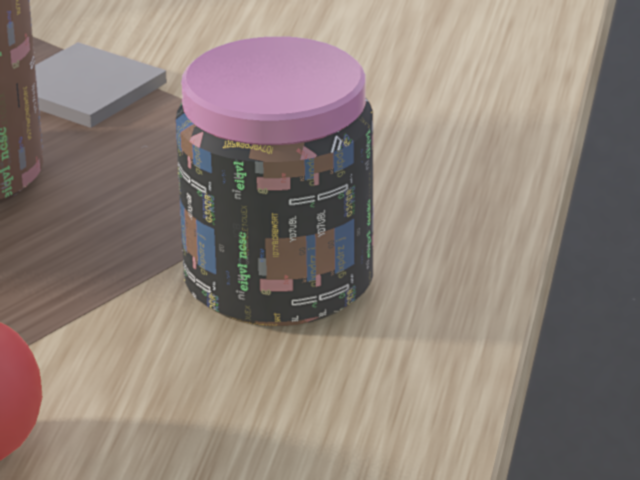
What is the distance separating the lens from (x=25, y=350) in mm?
911

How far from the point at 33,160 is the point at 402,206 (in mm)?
182

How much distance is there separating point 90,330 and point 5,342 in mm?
110

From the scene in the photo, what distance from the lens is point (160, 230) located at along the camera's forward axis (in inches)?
42.68

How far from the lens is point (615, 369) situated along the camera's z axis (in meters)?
2.173

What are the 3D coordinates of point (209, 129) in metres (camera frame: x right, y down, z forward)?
(-0.047, -0.047, 0.970)

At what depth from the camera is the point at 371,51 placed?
125.0cm

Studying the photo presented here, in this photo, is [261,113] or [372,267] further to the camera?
[372,267]

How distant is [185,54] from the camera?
4.100 feet

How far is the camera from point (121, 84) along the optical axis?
120.1 centimetres

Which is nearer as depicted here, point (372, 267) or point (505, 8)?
point (372, 267)

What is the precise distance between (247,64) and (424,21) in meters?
0.302

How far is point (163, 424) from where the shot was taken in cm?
94.7

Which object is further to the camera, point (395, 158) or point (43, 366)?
point (395, 158)

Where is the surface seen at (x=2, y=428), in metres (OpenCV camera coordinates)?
(-0.125, 0.074, 0.895)

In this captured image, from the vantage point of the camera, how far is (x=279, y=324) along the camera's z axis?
1007 millimetres

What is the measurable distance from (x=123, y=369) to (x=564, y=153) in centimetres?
28.2
